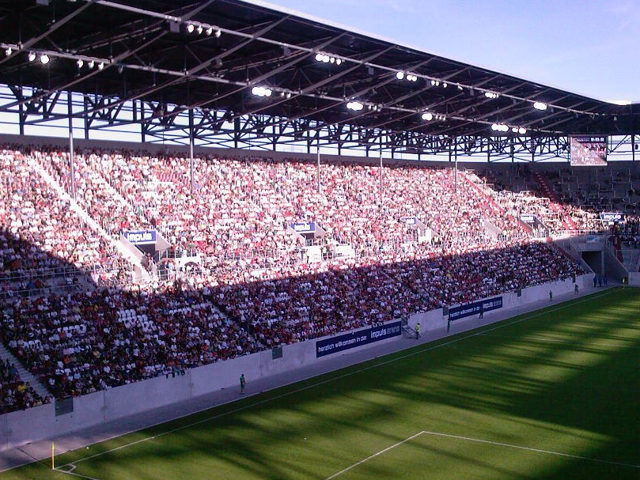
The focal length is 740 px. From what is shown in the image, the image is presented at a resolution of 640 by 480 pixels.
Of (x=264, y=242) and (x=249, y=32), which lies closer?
(x=249, y=32)

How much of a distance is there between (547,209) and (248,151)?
31.3 metres

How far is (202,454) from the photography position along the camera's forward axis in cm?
2167

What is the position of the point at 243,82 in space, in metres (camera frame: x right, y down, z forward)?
(-3.72, -7.64, 35.72)

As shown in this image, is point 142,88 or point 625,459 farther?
point 142,88

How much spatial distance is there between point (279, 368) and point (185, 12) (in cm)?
1516

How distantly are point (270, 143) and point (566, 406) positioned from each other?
31604 mm

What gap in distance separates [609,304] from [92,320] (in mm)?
35420

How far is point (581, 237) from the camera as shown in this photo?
62.5 meters

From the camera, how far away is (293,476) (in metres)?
19.6

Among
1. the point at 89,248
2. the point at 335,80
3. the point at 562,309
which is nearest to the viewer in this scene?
the point at 89,248

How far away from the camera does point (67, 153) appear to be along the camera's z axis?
129 ft

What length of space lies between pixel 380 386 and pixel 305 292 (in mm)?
9747

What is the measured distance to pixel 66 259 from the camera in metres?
31.3

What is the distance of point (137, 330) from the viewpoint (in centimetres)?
2922

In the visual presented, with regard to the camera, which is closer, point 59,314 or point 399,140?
point 59,314

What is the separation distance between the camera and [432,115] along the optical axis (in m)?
49.0

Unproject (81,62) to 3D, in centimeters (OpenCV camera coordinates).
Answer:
(-965, -720, 3003)

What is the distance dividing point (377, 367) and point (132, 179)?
1762cm

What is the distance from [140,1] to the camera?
1046 inches

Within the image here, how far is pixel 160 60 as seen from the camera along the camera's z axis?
3291 cm

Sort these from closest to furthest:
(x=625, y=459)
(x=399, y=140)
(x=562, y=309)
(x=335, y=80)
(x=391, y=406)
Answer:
(x=625, y=459) → (x=391, y=406) → (x=335, y=80) → (x=562, y=309) → (x=399, y=140)

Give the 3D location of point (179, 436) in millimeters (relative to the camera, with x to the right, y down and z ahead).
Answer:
(-4373, 6161, 23427)
